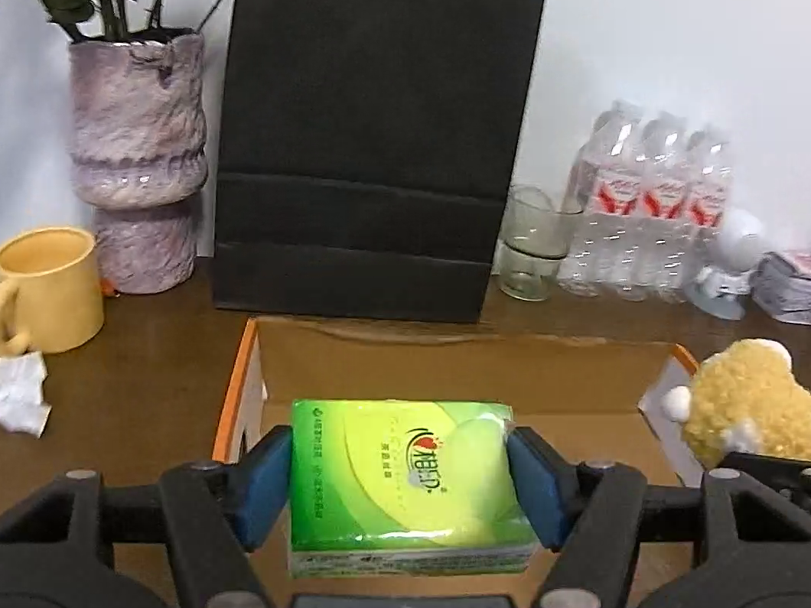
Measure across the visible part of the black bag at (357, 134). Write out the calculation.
True span ≈ 25.3 cm
Opposite edges: (219, 119), (516, 152)
Apparent span = √((516 − 219)² + (152 − 119)²) = 299 px
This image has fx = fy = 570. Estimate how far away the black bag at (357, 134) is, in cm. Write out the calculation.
Distance = focal length × true span / apparent span = 570 × 25.3 / 299 = 48.2 cm
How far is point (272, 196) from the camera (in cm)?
47.7
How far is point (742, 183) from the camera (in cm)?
64.8
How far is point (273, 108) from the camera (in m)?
0.44
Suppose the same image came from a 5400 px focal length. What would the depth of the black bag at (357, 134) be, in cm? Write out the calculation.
Distance = focal length × true span / apparent span = 5400 × 25.3 / 299 = 456.9 cm
